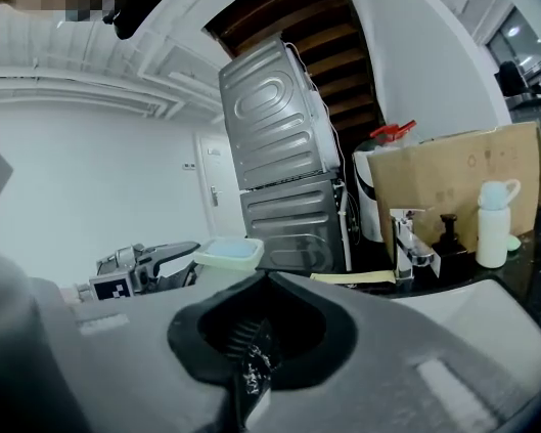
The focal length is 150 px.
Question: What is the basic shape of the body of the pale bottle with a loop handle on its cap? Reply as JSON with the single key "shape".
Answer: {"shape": "cylinder"}

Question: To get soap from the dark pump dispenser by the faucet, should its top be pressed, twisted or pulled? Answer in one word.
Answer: Pressed

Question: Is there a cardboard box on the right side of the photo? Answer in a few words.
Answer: Yes, there is.

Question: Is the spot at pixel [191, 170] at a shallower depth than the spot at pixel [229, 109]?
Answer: No

